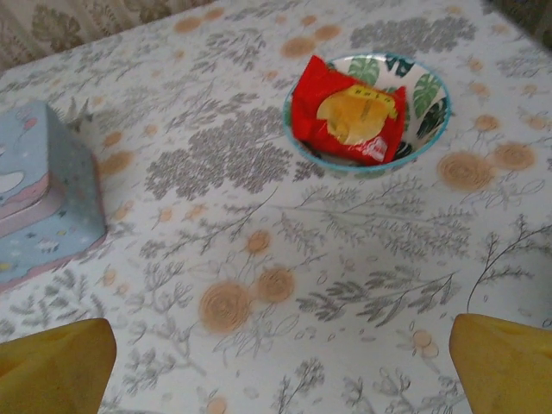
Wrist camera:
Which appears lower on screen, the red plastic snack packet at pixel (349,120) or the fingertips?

The fingertips are lower in the image.

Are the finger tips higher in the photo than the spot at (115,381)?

Yes.

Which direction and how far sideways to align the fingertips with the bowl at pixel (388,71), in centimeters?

Roughly 9.3 cm right for the bowl at pixel (388,71).

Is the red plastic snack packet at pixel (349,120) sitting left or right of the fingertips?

Should be right.

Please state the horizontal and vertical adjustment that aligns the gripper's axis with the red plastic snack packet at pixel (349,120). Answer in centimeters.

The alignment correction needed for the red plastic snack packet at pixel (349,120) in the end effector's frame is 5.5 cm right and 2.2 cm up.

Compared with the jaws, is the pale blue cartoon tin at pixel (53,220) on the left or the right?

That's left.

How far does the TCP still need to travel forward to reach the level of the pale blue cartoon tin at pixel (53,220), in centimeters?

15.9 cm ahead.

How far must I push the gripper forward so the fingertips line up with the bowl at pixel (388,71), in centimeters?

About 23.2 cm along the axis.

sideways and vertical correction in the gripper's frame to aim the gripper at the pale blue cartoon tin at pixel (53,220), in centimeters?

The alignment correction needed for the pale blue cartoon tin at pixel (53,220) in the gripper frame is 17.3 cm left and 4.6 cm down.

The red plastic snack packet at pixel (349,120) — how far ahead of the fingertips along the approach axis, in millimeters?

193 mm forward.

